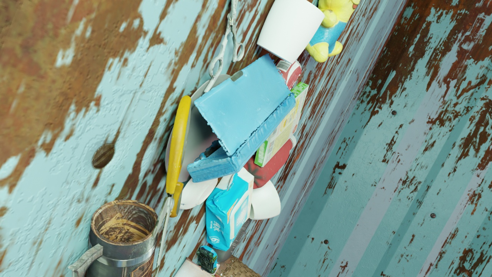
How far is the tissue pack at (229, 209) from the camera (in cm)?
77.2
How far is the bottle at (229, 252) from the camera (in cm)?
91.5
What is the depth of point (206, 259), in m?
0.823
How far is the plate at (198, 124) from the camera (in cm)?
53.5
